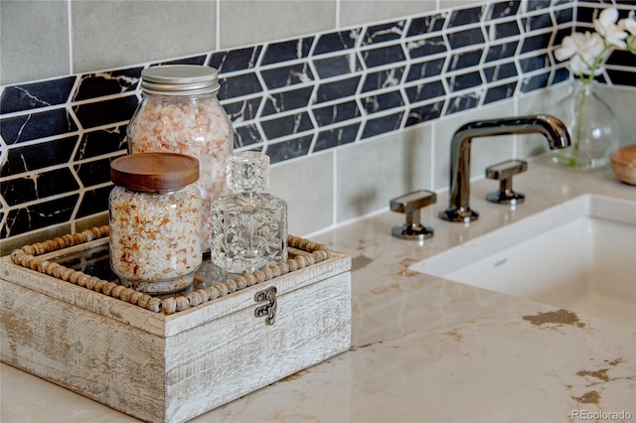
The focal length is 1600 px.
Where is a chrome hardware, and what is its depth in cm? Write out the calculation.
Position in the image: (485, 130)
Opposite edges: (439, 212), (546, 114)
Size in the image = √((546 - 439)² + (212 - 114)²) = 145 px
Physical size ≈ 17.1 cm
Depth = focal length × physical size / size in the image = 1600 × 17.1 / 145 = 188.7 cm
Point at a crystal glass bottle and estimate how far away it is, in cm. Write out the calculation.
Position in the image: (248, 218)
Opposite edges: (246, 272), (249, 151)
Size in the image = √((249 - 246)² + (272 - 151)²) = 121 px
Physical size ≈ 11.2 cm
Depth = focal length × physical size / size in the image = 1600 × 11.2 / 121 = 148.1 cm
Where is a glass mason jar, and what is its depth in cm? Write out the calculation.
Position in the image: (185, 126)
Opposite edges: (161, 67), (209, 249)
Size in the image = √((209 - 161)² + (249 - 67)²) = 188 px
Physical size ≈ 17.6 cm
Depth = focal length × physical size / size in the image = 1600 × 17.6 / 188 = 149.8 cm
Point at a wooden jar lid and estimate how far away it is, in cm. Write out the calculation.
Position in the image: (154, 171)
Opposite edges: (110, 172), (198, 171)
Size in the image = √((198 - 110)² + (172 - 171)²) = 88 px
Physical size ≈ 7.7 cm
Depth = focal length × physical size / size in the image = 1600 × 7.7 / 88 = 140.0 cm
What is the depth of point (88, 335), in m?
1.407
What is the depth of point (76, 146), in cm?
155.6
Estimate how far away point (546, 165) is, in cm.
213.6
